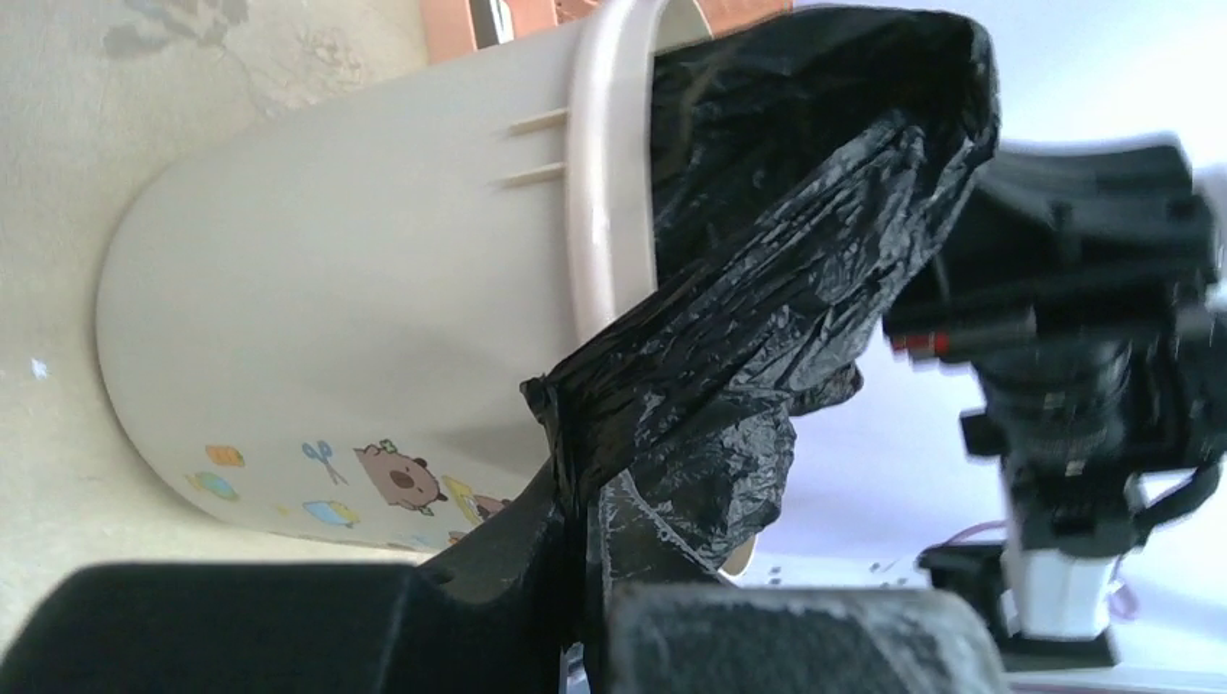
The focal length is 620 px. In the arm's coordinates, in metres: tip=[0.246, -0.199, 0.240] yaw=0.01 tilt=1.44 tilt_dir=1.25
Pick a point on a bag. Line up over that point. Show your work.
Bag: pixel (824, 114)
Where the gripper would land: (21, 508)
Error right in the picture ≈ -0.006 m (measured parallel to the ground, though from here the point appears right of the landing spot)
Error up in the picture ≈ 0.078 m
Picture right, in the arm's axes = (cos(yaw), sin(yaw)) = (cos(0.01), sin(0.01)) = (1.000, 0.010)
Picture up, in the arm's axes = (-sin(yaw), cos(yaw)) = (-0.010, 1.000)
Move = error right · picture right + error up · picture up = -0.006 · (1.000, 0.010) + 0.078 · (-0.010, 1.000) = (-0.007, 0.078) m
New position = tip + move = (0.246, -0.199) + (-0.007, 0.078) = (0.239, -0.121) m
Length of the move = √((-0.007)² + 0.078²) = 0.078 m
Already lined up (within 0.02 m)? 0.078 ≥ 0.02, so no
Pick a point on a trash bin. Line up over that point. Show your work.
Trash bin: pixel (368, 263)
Where the gripper would land: (21, 508)
Error right in the picture ≈ -0.012 m (measured parallel to the ground, though from here the point appears right of the landing spot)
Error up in the picture ≈ 0.062 m
Picture right, in the arm's axes = (cos(yaw), sin(yaw)) = (cos(0.01), sin(0.01)) = (1.000, 0.010)
Picture up, in the arm's axes = (-sin(yaw), cos(yaw)) = (-0.010, 1.000)
Move = error right · picture right + error up · picture up = -0.012 · (1.000, 0.010) + 0.062 · (-0.010, 1.000) = (-0.013, 0.062) m
New position = tip + move = (0.246, -0.199) + (-0.013, 0.062) = (0.233, -0.137) m
Length of the move = √((-0.013)² + 0.062²) = 0.063 m
Already lined up (within 0.02 m)? 0.063 ≥ 0.02, so no
